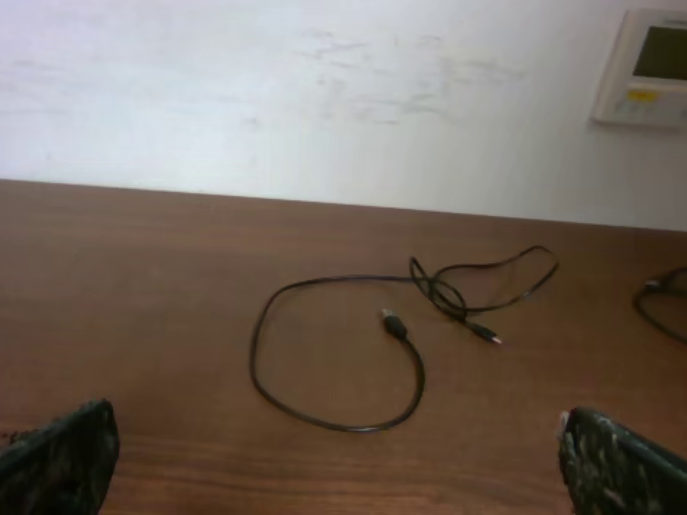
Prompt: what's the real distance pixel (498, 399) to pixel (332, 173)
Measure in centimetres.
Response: 36.7

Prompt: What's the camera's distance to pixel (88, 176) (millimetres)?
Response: 608

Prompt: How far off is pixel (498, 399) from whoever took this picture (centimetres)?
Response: 34.1

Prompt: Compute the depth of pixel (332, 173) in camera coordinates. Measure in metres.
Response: 0.610

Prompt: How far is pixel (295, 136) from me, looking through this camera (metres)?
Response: 0.586

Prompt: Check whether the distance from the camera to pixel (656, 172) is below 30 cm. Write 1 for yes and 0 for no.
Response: 0

